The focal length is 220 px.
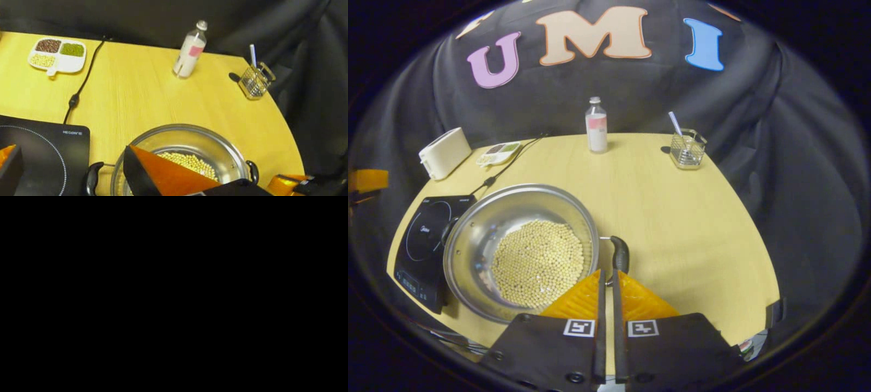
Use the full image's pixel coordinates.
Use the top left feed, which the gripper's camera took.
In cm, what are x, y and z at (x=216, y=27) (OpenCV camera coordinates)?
(16.8, -26.2, 72.3)

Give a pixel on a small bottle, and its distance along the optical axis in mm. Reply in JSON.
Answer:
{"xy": [189, 49], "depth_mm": 593}

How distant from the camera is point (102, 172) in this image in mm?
366

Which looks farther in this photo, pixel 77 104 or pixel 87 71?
pixel 87 71

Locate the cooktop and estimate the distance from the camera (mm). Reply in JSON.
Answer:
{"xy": [39, 170], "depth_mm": 270}

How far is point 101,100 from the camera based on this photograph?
488 millimetres

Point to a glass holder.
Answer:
[253, 79]

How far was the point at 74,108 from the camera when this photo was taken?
17.20 inches

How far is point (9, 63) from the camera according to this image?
1.434 feet

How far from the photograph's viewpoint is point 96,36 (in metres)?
0.636

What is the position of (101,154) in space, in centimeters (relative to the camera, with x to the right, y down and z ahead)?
(-12.9, 12.9, 39.2)

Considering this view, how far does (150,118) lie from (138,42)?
1.099ft

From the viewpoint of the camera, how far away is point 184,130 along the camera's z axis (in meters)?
0.425

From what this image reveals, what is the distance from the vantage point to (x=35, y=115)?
378 mm

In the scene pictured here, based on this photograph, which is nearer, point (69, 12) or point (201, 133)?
point (201, 133)

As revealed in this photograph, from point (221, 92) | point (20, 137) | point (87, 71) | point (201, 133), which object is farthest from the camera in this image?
point (221, 92)

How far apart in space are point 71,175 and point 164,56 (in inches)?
21.29

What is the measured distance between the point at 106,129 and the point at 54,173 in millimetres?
175

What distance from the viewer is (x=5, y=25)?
1.643 feet

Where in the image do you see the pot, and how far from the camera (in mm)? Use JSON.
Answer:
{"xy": [182, 150], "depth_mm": 451}

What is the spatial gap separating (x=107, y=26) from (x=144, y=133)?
43.6 cm
